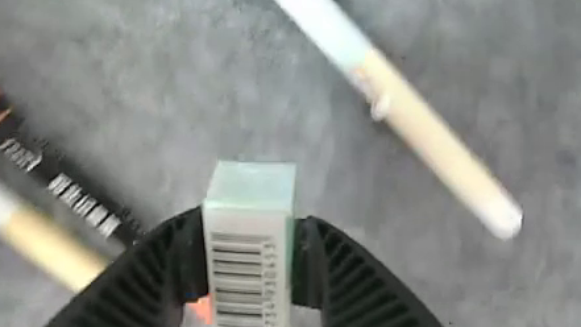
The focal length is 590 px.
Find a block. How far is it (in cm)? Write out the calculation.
Pixel: (249, 314)
Edge pixels: (211, 302), (290, 303)
Apparent size = √((290 − 211)² + (303 − 302)²) = 79 px
Physical size ≈ 1.7 cm
Distance from the camera = focal length × physical size ÷ apparent size = 590 × 1.7 ÷ 79 = 12.7 cm
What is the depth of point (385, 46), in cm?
18.7
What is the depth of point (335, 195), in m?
0.198
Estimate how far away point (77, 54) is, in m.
0.178
